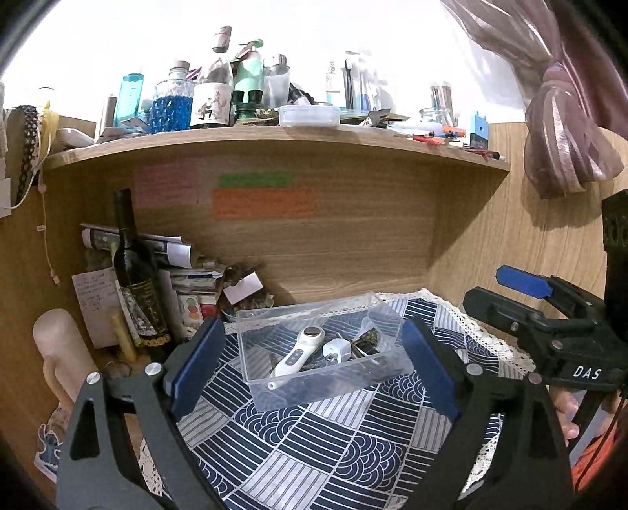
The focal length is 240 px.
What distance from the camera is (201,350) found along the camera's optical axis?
8.4 centimetres

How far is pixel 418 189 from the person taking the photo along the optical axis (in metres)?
0.52

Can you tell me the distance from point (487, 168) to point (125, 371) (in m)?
0.77

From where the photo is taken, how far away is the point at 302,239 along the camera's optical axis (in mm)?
503

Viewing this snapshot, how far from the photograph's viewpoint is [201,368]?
8.0 cm

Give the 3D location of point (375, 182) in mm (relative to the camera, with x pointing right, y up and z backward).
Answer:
(132, 155, -494)

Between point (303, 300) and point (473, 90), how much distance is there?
0.66 metres

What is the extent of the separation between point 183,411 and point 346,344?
32.8 cm

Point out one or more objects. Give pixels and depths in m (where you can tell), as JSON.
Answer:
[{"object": "clear plastic box", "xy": [275, 388]}, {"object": "wooden shelf", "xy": [275, 133], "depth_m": 0.229}, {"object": "white charger plug", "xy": [337, 349], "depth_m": 0.354}, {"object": "dark wine bottle", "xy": [136, 282], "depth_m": 0.268}, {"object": "pale cylinder", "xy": [59, 353]}]

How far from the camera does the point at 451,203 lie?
49.0cm

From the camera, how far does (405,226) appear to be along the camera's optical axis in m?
0.55

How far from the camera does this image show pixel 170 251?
0.33m

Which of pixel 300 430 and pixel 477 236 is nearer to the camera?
pixel 300 430

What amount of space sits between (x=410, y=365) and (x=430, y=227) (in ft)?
1.20

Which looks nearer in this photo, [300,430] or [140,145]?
[140,145]

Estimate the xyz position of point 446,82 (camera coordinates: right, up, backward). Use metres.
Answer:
(0.294, 0.382, -0.374)

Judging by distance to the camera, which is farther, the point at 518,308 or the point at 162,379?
the point at 518,308

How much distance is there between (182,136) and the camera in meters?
0.21
